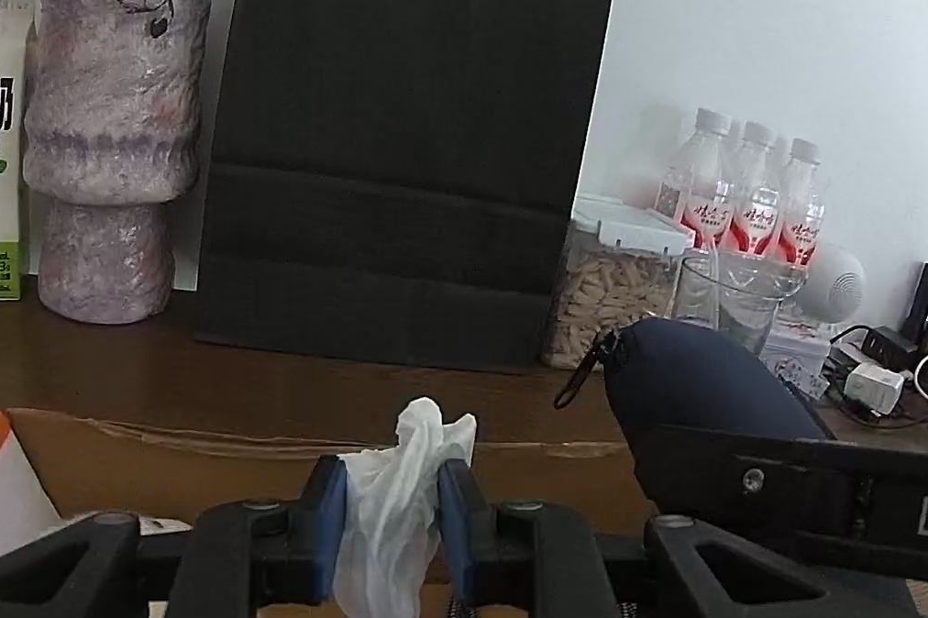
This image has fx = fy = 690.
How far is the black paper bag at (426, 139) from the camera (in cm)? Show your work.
Physical size ≈ 24.7 cm
Opposite edges: (219, 103), (579, 167)
Size in pixels = √((579 − 219)² + (167 − 103)²) = 366 px
Distance from the camera = focal length × physical size ÷ size in pixels = 690 × 24.7 ÷ 366 = 46.6 cm
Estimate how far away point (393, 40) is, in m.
0.428
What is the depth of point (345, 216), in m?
0.459
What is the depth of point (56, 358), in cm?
41.4
